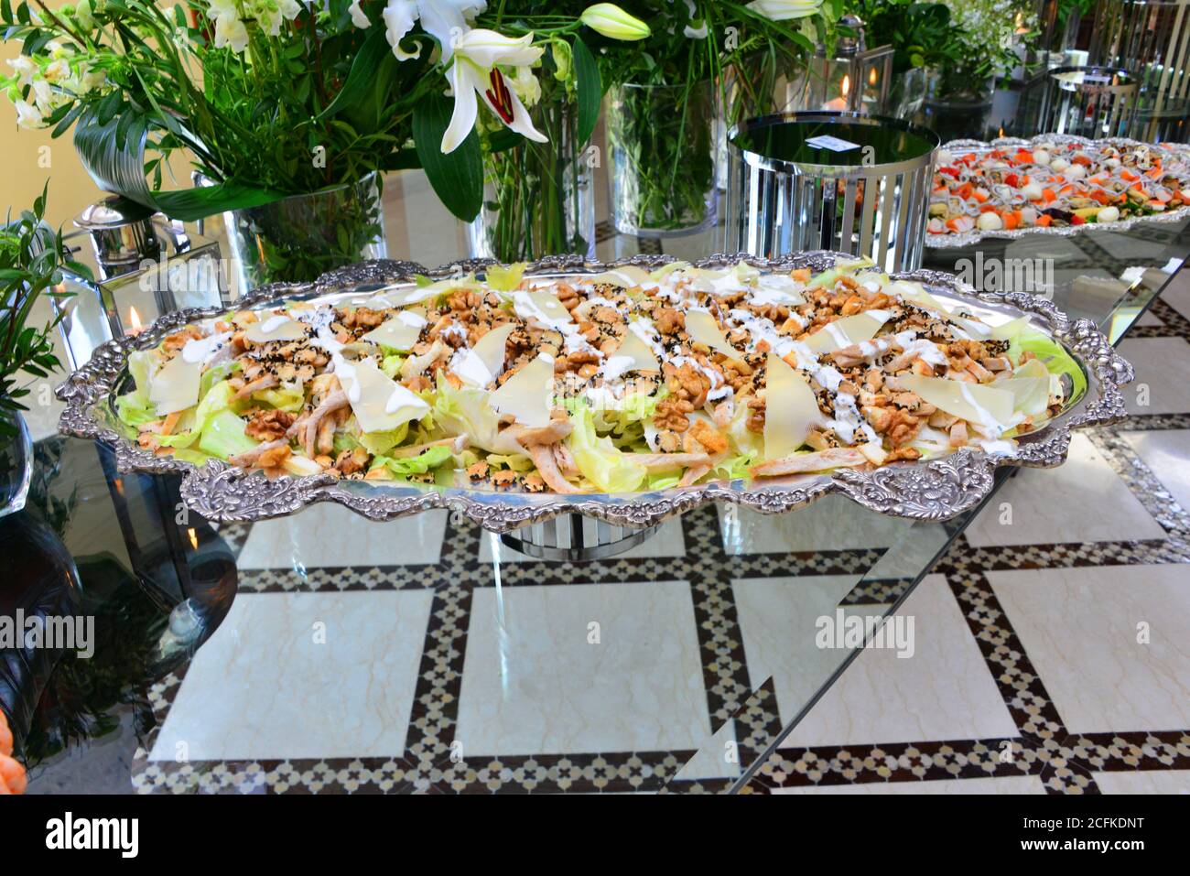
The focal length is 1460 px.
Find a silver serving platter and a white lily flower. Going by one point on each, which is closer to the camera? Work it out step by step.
Silver serving platter: at (623, 511), depth ≈ 106.8 cm
White lily flower: at (488, 83), depth ≈ 121.2 cm
Depths: 106.8 < 121.2
Answer: silver serving platter
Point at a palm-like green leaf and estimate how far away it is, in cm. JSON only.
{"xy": [129, 174], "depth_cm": 131.2}
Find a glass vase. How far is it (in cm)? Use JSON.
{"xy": [308, 233], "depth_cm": 139.4}
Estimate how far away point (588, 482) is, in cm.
111.9
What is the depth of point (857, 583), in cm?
116.3
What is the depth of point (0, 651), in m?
1.10
